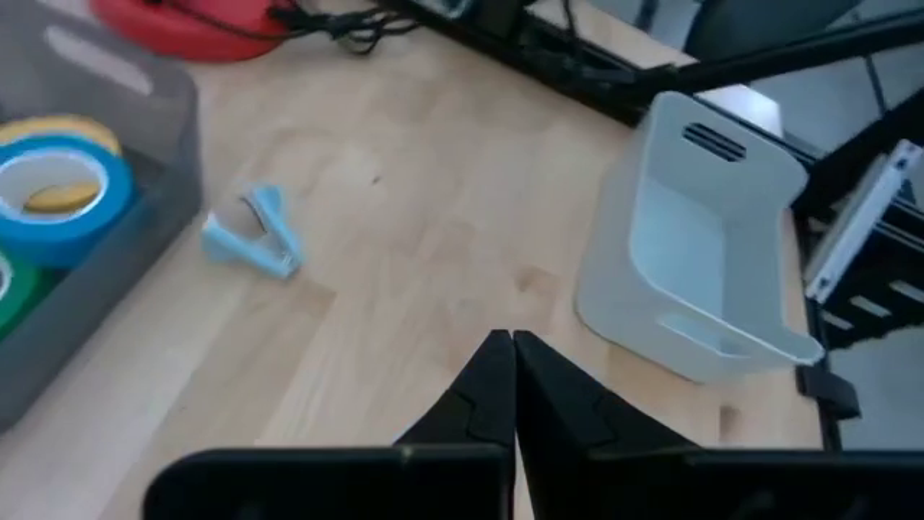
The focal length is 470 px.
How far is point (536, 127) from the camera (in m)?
0.415
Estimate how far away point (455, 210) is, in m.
0.347
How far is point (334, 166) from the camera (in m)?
0.334
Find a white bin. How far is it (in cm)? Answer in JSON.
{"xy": [682, 272], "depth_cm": 38.3}
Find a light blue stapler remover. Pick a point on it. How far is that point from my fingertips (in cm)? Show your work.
Where the fingertips would meet: pixel (509, 346), depth ≈ 11.0 cm
Light blue stapler remover: pixel (267, 247), depth ≈ 29.0 cm
Ahead = object depth - fingertip depth = 29.0 - 11.0 = 18.0 cm
Right of the fingertips ≈ -13.4 cm
Down from the fingertips ≈ -3.0 cm
Straight-line distance = sqrt(ahead^2 + right^2 + down^2) = sqrt(18.0^2 + (-13.4)^2 + (-3.0)^2) = 22.6 cm
